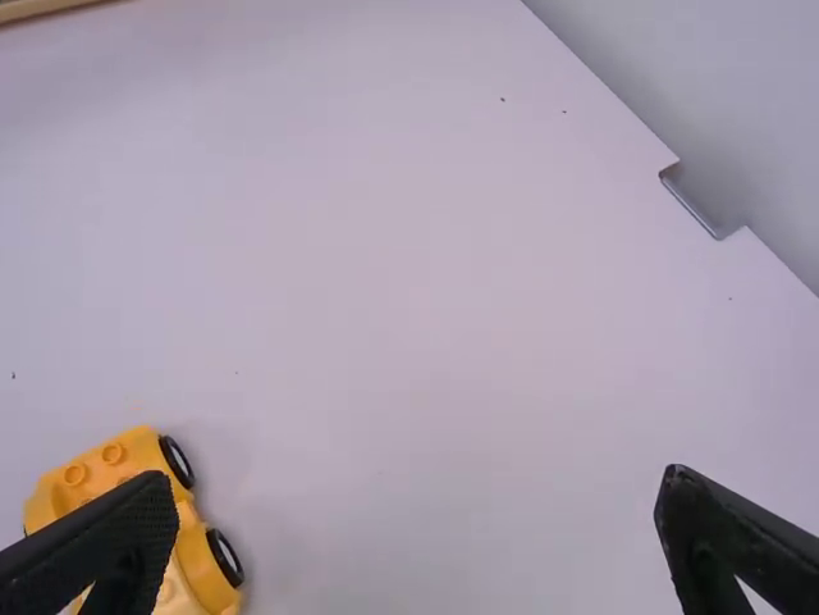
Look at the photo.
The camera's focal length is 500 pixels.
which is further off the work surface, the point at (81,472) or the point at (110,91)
the point at (81,472)

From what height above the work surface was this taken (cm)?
26 cm

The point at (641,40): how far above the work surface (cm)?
3 cm

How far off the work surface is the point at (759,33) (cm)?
8 cm

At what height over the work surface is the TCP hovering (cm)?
16 cm

